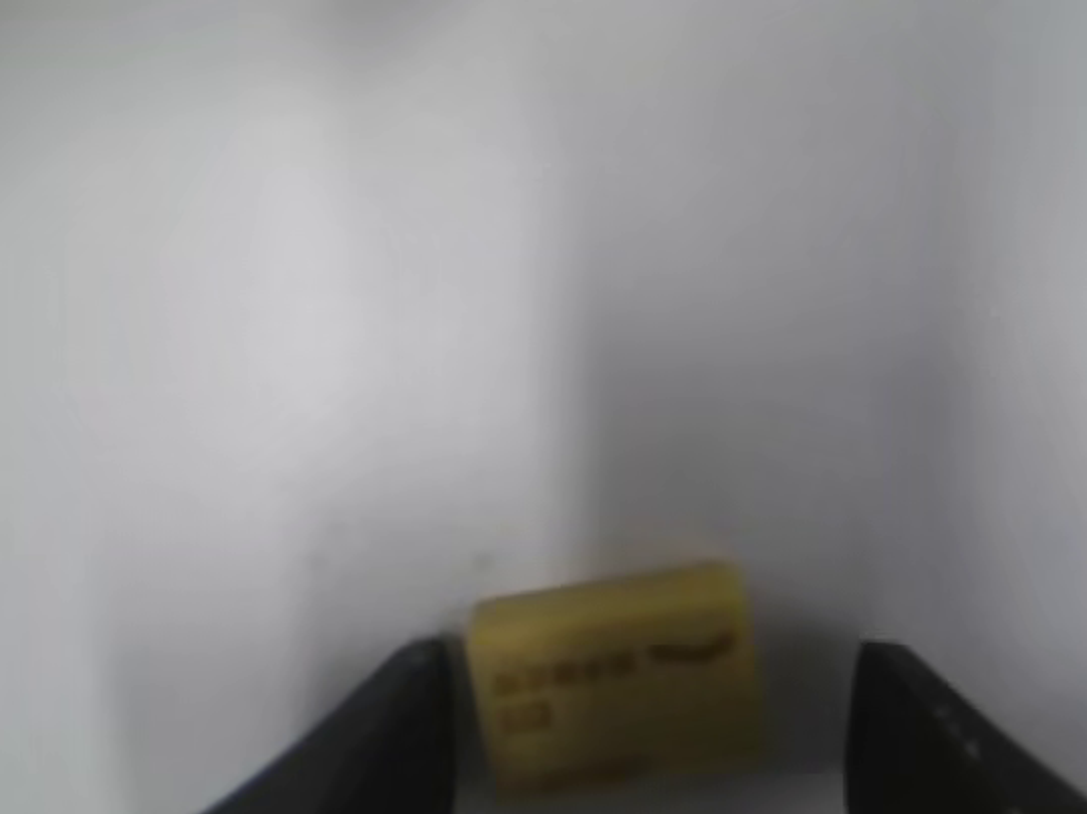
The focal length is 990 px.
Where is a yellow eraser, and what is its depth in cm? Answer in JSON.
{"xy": [618, 680], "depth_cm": 11.6}
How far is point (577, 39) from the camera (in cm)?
12.1
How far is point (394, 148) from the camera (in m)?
0.122
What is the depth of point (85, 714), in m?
0.132
